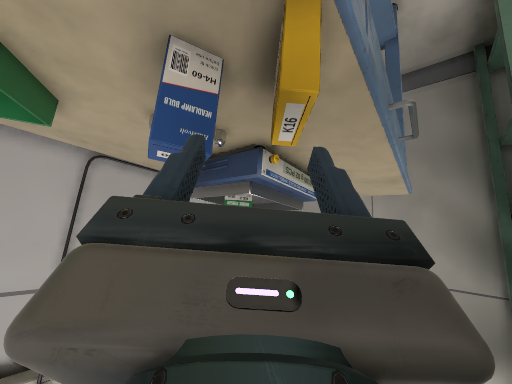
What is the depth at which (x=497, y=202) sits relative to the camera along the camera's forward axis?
0.94m

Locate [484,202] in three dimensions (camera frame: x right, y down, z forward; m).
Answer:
(1.066, 0.049, 0.996)

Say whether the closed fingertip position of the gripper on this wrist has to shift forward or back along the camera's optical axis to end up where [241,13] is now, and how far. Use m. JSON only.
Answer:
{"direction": "forward", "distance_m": 0.035}

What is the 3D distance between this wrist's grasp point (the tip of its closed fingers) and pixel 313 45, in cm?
9.5

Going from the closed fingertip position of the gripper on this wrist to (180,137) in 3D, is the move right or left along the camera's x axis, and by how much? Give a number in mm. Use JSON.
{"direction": "left", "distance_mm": 76}

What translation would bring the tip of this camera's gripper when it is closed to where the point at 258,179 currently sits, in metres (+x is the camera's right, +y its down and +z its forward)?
(0.004, 0.003, 0.297)

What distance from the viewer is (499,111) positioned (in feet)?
3.37

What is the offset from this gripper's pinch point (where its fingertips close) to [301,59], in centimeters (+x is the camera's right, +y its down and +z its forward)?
(3.3, -7.2, 0.3)

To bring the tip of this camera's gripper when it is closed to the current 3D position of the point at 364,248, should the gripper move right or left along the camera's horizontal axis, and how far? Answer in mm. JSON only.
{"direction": "right", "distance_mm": 33}

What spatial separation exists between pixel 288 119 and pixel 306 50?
5.4 centimetres

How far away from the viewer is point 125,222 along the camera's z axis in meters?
0.07

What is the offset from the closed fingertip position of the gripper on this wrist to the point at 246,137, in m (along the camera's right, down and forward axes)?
(-0.022, -0.084, 0.284)

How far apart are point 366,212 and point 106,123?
0.51 meters

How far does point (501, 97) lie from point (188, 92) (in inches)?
60.57

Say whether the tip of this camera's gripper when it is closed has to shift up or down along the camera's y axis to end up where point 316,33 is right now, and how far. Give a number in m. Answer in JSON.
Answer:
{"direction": "up", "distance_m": 0.096}

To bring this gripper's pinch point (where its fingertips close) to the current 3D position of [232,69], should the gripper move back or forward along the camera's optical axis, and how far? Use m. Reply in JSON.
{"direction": "forward", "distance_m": 0.102}

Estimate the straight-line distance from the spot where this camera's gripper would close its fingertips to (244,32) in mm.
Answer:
141

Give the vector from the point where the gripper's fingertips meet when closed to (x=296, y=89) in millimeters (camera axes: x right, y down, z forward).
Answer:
(28, -47, -2)

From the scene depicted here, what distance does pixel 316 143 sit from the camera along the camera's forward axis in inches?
17.55

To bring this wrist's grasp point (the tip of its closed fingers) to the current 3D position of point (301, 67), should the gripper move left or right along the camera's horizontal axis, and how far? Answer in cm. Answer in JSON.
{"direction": "right", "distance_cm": 3.3}
